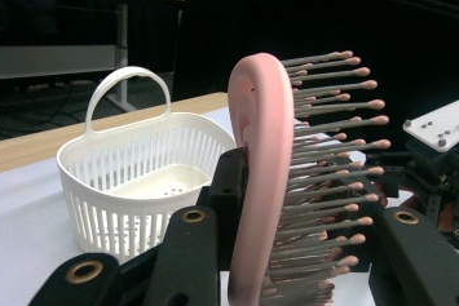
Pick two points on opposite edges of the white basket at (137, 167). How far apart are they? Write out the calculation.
True span ≈ 14.9 cm
Edge pixels: (75, 233), (172, 112)
Span in the image = √((172 − 75)² + (233 − 112)²) = 155 px
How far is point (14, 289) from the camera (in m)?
0.226
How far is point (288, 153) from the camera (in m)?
0.063
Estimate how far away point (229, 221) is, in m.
0.076
